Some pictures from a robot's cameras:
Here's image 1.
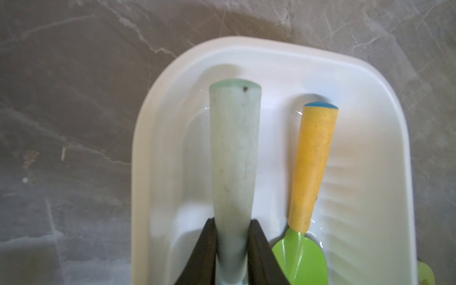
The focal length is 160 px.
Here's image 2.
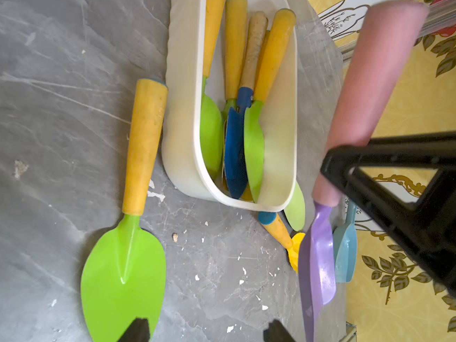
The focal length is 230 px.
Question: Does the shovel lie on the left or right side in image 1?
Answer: Right.

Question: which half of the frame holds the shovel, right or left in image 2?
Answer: Left.

